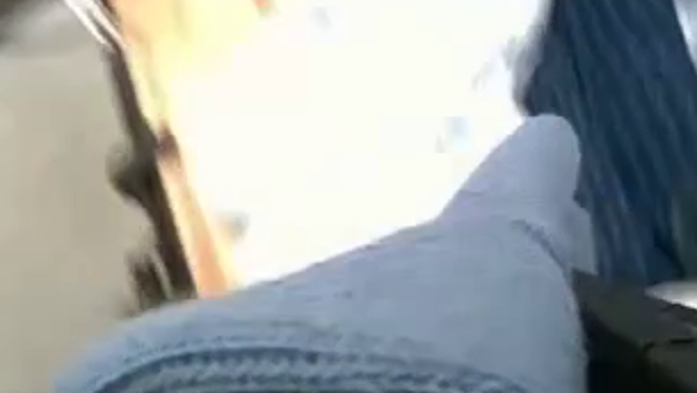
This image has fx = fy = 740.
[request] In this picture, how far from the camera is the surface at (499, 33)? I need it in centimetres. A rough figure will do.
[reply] 41 centimetres
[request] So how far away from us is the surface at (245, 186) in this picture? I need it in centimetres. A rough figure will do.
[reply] 51 centimetres
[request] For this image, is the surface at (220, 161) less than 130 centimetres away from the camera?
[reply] Yes
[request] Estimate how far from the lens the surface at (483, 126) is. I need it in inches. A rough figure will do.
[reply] 15 inches
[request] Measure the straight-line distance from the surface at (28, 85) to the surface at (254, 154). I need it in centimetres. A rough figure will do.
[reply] 199 centimetres
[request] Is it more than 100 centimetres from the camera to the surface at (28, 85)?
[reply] Yes
